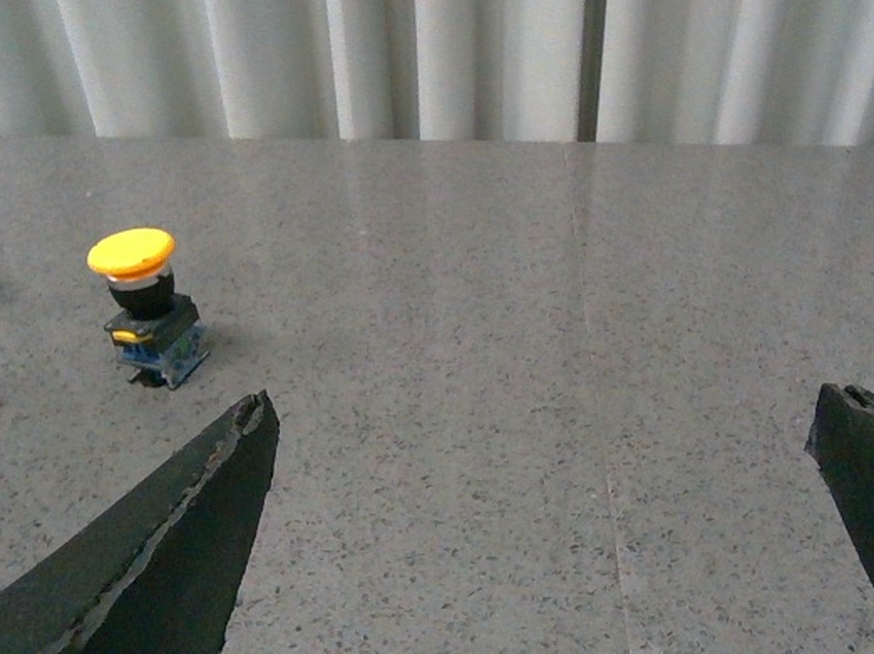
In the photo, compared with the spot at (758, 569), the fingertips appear higher.
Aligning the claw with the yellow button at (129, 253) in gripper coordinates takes 17 centimeters to the left and 8 centimeters down.
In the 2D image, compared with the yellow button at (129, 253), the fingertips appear lower.
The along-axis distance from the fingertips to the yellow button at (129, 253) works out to 19 centimeters.
